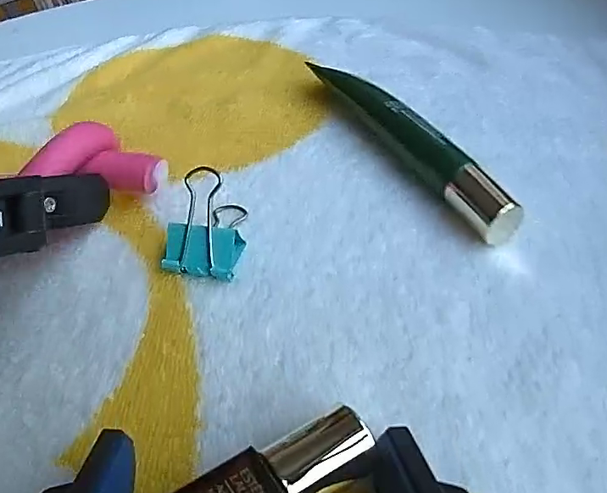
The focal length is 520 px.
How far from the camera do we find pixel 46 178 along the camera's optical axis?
0.502ft

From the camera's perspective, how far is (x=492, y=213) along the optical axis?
0.531 feet

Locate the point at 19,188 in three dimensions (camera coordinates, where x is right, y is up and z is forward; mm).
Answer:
(-67, 16, 112)

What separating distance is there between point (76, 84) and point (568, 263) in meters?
0.280

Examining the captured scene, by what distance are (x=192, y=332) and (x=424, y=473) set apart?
85mm

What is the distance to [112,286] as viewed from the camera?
0.554 ft

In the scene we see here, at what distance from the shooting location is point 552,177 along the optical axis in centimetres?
19.1

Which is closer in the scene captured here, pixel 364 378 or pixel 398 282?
pixel 364 378

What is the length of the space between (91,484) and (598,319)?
0.148 m

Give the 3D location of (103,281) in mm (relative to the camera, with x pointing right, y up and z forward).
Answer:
(-69, -11, 171)

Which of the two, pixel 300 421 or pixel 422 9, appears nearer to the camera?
pixel 300 421

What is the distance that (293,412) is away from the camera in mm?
132

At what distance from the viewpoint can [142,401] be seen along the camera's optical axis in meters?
0.137

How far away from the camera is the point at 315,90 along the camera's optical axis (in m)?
0.247

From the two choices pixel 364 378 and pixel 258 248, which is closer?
pixel 364 378

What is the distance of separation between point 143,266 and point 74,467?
0.074 metres

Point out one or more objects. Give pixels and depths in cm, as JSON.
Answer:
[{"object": "gold cap", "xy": [318, 452], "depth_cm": 10.9}]

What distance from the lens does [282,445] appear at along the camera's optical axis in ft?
0.365
